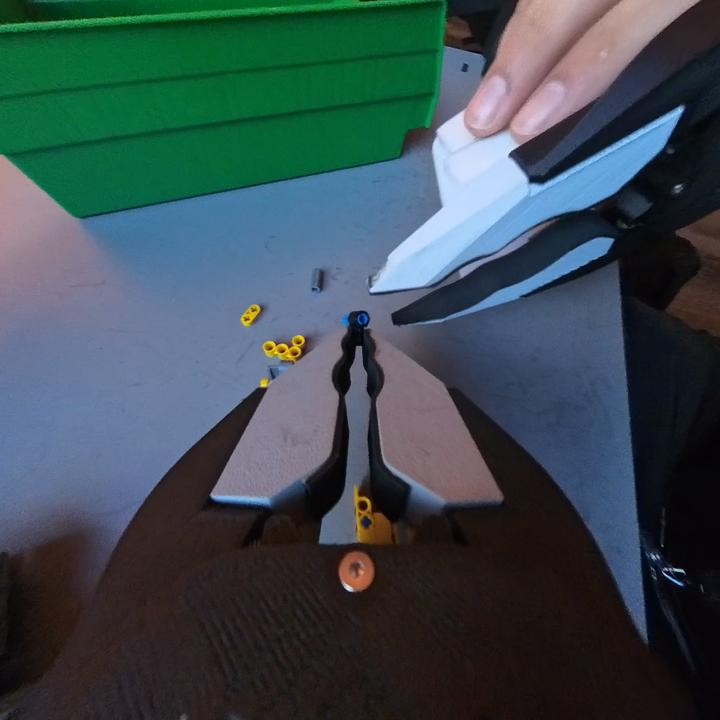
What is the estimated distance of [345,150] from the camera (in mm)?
249

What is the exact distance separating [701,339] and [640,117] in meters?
0.347

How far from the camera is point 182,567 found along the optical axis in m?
0.054

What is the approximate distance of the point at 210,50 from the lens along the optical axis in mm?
165

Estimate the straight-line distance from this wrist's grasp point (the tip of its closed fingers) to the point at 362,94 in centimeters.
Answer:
18.3

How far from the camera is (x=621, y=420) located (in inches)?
7.45

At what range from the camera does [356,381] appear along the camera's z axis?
18.9 cm

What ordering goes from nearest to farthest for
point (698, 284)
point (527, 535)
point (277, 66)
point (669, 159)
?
point (527, 535)
point (669, 159)
point (277, 66)
point (698, 284)

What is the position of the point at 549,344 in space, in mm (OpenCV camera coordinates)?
(131, -11, 209)

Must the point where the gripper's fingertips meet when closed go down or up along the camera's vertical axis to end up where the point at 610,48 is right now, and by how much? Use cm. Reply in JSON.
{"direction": "up", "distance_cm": 7.1}

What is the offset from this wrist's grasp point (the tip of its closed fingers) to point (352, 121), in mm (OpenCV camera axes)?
(-5, -166, 77)

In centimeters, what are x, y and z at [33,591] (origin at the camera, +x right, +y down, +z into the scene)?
(-14.8, 10.5, 13.7)

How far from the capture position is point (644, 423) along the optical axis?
0.277 m

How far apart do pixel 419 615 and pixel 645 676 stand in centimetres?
3.2

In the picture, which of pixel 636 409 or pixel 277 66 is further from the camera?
pixel 636 409

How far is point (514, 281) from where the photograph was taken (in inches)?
5.41

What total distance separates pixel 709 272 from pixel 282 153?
172.9 cm

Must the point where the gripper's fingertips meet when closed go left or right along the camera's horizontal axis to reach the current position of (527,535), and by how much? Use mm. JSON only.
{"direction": "right", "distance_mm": 33}

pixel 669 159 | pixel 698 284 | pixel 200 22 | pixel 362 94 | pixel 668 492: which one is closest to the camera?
pixel 669 159

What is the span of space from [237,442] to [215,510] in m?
0.018

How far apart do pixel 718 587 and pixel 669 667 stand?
7.2 cm

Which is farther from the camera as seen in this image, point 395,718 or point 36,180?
point 36,180

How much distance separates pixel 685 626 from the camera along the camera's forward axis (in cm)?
22.1

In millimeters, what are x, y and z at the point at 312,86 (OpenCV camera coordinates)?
(-31, -180, 199)

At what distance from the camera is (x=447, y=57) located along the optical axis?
353mm

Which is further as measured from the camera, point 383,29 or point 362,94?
point 362,94

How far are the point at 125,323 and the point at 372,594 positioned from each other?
21.9cm
